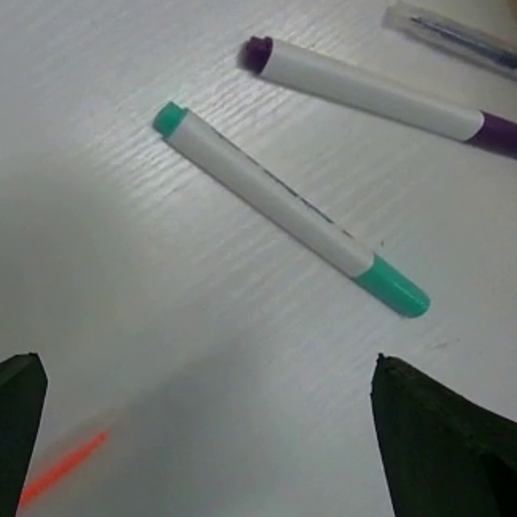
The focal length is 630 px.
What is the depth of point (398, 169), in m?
0.237
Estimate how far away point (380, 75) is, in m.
0.228
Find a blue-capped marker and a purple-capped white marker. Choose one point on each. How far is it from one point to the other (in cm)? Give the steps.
Blue-capped marker: pixel (186, 132), depth ≈ 21.2 cm
Purple-capped white marker: pixel (279, 61), depth ≈ 21.4 cm
Offset across the image ≈ 4.1 cm
Depth offset = 21.4 - 21.2 = 0.2 cm
Straight-line distance = √(offset across the image² + depth offset²) = √(4.1² + 0.2²) = 4.1 cm
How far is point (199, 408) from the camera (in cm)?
23.0
